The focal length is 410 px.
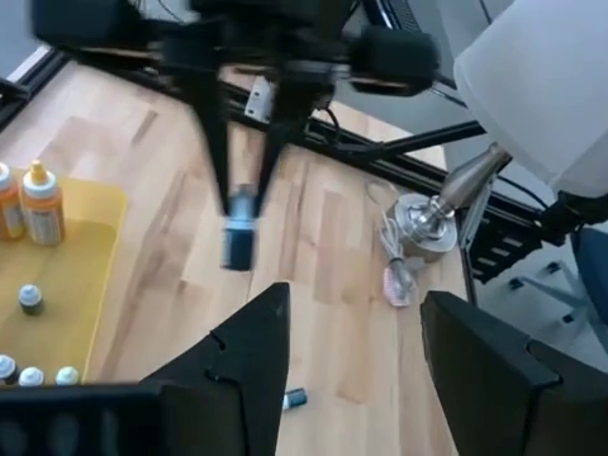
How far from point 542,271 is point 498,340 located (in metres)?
2.501

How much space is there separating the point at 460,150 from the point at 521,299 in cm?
147.3

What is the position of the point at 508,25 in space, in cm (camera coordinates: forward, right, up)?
(44.6, 22.8, 22.6)

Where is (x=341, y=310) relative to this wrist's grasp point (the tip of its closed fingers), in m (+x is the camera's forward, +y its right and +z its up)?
(0.466, 0.037, -0.097)

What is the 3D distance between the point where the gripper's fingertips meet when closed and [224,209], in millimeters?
131

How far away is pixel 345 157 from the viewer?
2.474ft

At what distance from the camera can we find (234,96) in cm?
73.8

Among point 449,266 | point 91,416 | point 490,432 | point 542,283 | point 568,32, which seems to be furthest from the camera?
point 542,283

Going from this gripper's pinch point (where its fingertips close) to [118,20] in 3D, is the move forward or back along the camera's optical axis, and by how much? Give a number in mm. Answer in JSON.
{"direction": "forward", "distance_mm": 77}

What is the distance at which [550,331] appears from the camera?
6.456ft

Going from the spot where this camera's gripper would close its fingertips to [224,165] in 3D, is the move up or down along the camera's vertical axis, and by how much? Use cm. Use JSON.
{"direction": "up", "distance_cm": 5.2}

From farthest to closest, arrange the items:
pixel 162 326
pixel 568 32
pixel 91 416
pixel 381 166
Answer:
pixel 381 166, pixel 162 326, pixel 568 32, pixel 91 416

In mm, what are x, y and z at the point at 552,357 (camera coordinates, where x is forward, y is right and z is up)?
(66, 42, -22)

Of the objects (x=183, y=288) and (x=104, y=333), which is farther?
(x=183, y=288)

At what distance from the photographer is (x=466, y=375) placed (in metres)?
0.079

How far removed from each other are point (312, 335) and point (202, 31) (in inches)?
16.56

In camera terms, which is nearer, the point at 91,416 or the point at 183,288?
the point at 91,416

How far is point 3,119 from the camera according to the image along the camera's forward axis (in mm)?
543

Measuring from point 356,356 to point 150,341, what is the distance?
0.258 metres

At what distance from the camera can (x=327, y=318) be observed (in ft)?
1.839

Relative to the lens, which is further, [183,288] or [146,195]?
[146,195]

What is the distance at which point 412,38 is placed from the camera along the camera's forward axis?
0.644ft

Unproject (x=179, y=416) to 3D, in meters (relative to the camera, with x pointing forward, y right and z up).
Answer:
(0.039, -0.012, -0.018)

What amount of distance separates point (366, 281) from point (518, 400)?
0.565 m

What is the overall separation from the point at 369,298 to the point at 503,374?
54.9 centimetres

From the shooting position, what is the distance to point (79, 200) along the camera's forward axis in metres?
0.527

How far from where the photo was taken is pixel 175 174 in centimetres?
60.7
